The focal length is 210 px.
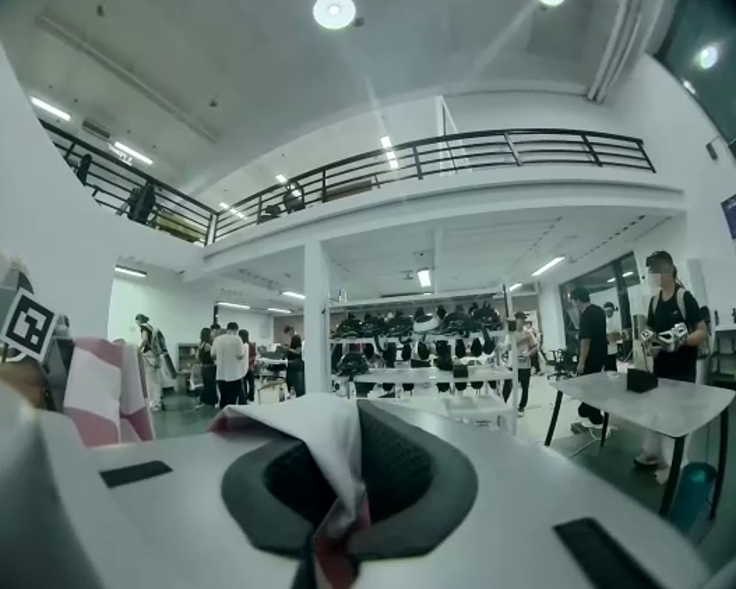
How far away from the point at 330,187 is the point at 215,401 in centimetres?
407.8

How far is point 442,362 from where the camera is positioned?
243.7 cm

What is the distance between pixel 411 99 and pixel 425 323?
3.525 metres

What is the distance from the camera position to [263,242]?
9.292 feet

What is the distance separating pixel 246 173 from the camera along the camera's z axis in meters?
5.572

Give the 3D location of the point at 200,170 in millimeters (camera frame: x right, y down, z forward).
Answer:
(-4312, -3235, 4128)

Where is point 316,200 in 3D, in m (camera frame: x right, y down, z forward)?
(-0.758, -1.402, 2.943)

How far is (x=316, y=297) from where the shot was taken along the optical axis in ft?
7.832

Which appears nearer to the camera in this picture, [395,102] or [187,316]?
[395,102]

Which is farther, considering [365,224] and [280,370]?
[280,370]

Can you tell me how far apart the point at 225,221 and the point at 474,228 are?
4553mm

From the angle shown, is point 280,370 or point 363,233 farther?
point 280,370

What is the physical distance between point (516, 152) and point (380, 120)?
144.97 inches

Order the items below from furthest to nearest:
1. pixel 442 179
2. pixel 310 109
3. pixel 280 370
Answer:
pixel 280 370 > pixel 310 109 > pixel 442 179

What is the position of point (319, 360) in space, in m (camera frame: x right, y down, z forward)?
(-0.537, 0.736, 2.250)

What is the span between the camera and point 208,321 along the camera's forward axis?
4.448 meters

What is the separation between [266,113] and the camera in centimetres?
306.2

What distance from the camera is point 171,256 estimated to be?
273.7 cm

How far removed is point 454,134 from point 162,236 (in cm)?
463.7

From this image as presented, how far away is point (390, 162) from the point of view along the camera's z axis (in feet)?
8.773

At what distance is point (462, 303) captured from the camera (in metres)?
2.606

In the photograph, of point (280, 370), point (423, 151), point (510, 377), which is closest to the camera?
point (510, 377)

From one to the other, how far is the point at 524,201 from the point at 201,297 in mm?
6279
